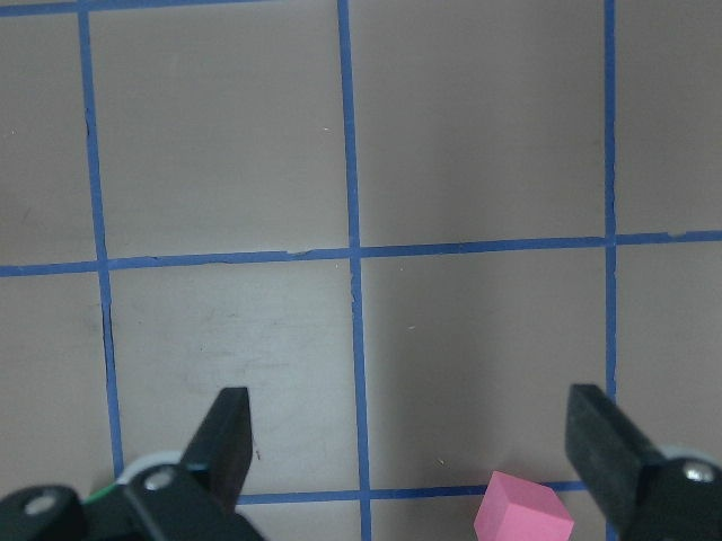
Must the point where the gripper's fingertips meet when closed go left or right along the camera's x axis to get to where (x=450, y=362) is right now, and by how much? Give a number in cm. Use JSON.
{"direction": "right", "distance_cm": 6.5}

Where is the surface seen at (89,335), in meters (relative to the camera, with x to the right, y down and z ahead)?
(-0.265, 0.063, 0.499)

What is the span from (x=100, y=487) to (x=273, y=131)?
0.381 meters

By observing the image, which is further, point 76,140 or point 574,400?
point 76,140

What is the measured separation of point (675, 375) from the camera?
1.639 ft

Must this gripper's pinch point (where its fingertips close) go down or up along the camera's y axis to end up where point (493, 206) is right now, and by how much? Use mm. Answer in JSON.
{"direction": "up", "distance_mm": 96}

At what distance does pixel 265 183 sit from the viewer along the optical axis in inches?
19.19

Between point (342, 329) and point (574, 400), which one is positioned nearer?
point (574, 400)

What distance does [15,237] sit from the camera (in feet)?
1.614

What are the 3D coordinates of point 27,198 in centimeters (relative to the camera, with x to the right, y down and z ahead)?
(-31.9, -6.5, 48.9)

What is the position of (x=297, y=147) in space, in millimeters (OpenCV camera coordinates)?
(-67, -112, 485)

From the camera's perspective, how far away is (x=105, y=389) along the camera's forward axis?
0.503m

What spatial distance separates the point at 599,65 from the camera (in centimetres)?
47.8

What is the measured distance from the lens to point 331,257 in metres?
0.492

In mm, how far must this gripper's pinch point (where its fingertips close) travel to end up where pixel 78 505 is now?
90

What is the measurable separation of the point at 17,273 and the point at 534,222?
0.486 meters

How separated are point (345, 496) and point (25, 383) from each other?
32.5cm

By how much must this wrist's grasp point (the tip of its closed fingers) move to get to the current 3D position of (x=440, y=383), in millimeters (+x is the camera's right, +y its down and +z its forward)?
(55, 71, 342)

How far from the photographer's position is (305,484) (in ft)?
1.670

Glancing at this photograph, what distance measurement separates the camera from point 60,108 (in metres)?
0.483

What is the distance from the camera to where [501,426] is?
504 mm

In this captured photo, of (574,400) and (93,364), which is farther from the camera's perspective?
(93,364)

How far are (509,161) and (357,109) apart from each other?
0.484ft

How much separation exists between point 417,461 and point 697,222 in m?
0.345

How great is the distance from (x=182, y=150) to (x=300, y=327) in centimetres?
19.7
